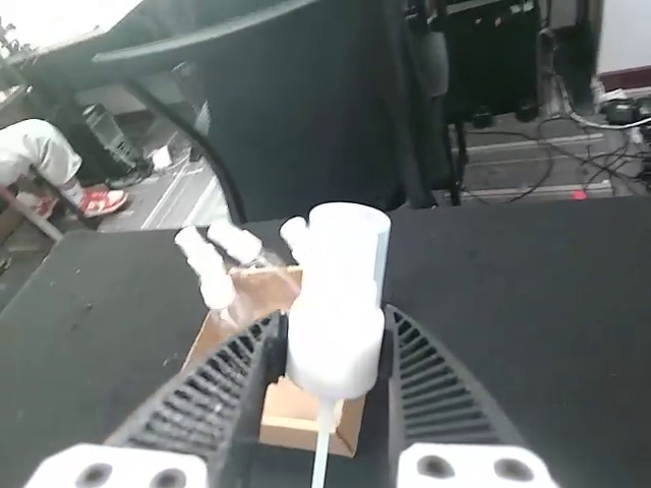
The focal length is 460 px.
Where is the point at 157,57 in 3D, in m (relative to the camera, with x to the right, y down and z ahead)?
(-0.212, -0.236, 0.606)

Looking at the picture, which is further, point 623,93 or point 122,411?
point 623,93

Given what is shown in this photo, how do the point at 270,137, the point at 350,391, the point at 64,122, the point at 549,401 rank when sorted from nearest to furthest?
the point at 350,391 → the point at 549,401 → the point at 270,137 → the point at 64,122

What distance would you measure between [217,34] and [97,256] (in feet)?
1.063

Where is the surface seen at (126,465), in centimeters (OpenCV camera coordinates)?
(-3.1, 3.6, 7.4)

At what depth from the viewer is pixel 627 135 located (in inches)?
45.22

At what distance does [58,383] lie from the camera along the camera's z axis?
1.605 ft

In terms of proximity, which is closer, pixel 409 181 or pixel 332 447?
pixel 332 447

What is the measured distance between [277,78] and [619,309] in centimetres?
47.3

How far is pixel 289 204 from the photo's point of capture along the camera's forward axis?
0.812 m

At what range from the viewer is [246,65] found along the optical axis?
601mm

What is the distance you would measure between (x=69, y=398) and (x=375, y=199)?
526 millimetres

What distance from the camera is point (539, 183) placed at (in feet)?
3.894

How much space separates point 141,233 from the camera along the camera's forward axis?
24.00 inches

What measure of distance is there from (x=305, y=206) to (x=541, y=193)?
688 millimetres

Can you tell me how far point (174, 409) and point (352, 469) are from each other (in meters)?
0.282

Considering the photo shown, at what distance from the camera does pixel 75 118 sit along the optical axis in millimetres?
1932

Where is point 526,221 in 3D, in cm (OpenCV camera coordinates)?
(18.5, -1.5, 41.4)

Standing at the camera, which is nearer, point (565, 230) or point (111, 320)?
point (565, 230)

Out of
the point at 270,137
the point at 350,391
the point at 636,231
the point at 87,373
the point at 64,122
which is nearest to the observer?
the point at 350,391

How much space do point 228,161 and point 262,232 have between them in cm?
30.2

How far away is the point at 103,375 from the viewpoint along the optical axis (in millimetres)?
474

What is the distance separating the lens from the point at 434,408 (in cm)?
9.1
